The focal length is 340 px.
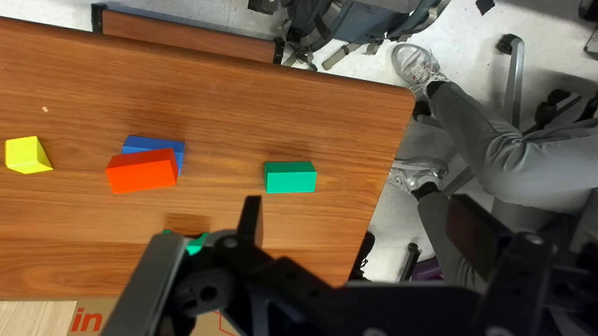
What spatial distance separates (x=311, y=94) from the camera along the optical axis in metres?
0.386

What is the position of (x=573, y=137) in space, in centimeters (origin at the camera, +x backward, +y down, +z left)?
(-69.2, -6.4, -55.0)

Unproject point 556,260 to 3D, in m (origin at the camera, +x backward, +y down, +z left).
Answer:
(-0.110, 0.029, -0.082)

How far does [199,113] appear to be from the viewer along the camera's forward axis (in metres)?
0.373

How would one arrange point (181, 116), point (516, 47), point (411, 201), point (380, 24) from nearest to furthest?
point (181, 116) → point (380, 24) → point (516, 47) → point (411, 201)

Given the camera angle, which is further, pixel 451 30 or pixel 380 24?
pixel 451 30

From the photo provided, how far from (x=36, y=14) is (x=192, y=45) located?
43.2cm

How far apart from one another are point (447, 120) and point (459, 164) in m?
0.533

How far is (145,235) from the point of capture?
0.436m

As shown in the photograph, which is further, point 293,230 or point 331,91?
point 293,230

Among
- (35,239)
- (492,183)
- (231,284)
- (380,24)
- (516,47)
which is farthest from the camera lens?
(516,47)

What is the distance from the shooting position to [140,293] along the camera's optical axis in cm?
8.9

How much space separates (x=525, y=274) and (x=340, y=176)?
0.361 metres

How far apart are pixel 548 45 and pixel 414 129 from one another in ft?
1.695

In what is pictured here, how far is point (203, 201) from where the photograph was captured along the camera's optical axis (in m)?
0.428

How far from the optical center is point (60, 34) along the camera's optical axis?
31.6cm

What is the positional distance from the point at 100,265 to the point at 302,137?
1.017 ft

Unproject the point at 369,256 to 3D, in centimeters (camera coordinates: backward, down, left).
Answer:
(-154.9, 39.4, -31.3)

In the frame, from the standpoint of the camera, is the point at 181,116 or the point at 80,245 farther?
the point at 80,245

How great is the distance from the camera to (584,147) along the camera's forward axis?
65.3 cm

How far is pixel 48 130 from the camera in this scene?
1.155ft

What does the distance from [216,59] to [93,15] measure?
0.765 metres

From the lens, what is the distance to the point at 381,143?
0.435m
